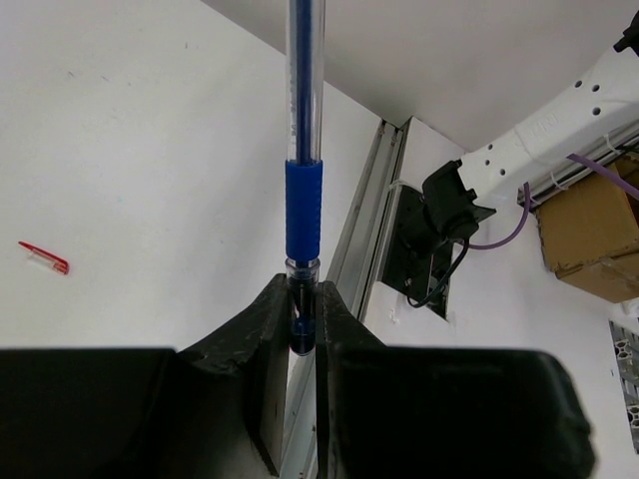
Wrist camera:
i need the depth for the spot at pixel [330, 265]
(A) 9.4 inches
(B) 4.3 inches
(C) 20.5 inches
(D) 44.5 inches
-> C
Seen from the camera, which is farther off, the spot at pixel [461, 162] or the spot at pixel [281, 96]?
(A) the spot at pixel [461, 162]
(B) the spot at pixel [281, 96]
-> B
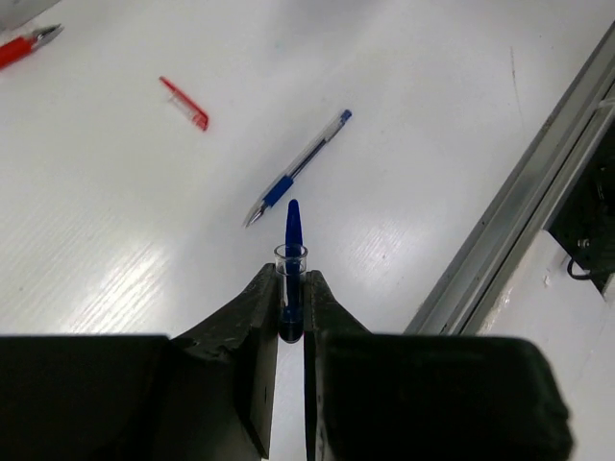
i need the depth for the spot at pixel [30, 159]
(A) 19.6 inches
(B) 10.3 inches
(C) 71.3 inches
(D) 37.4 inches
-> B
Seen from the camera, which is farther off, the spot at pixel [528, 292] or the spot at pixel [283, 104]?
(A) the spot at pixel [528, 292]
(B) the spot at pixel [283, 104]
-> A
